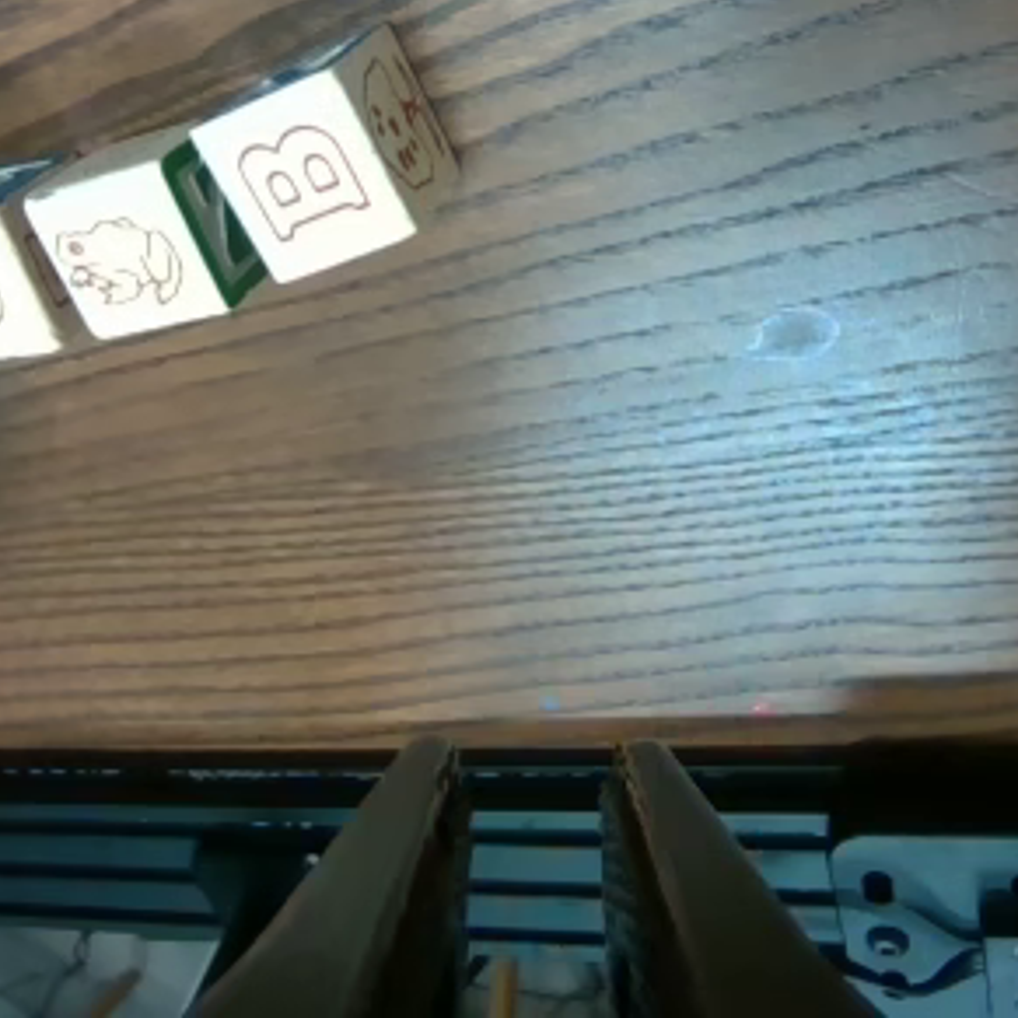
> Width of the block @ (323, 148) greater than 0.02m? Answer yes or no.
Yes.
